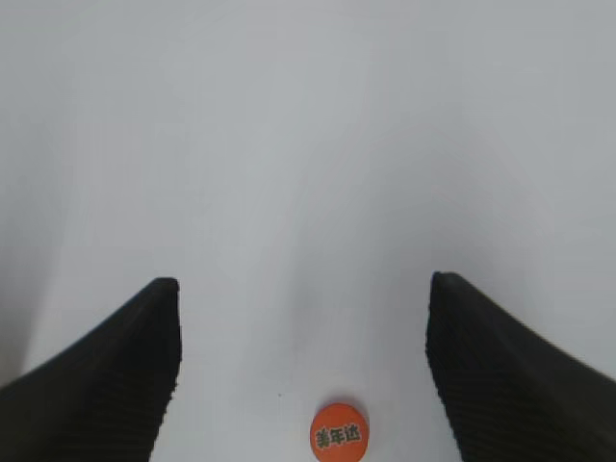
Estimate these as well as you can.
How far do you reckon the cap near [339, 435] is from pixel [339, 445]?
0.004 m
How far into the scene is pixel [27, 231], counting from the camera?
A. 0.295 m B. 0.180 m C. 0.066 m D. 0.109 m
A. 0.295 m
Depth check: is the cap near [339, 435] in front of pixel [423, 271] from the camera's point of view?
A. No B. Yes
B. Yes
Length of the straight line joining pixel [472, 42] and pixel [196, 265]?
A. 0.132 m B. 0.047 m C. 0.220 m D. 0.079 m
C. 0.220 m
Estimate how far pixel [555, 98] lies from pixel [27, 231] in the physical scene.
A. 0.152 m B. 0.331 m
B. 0.331 m
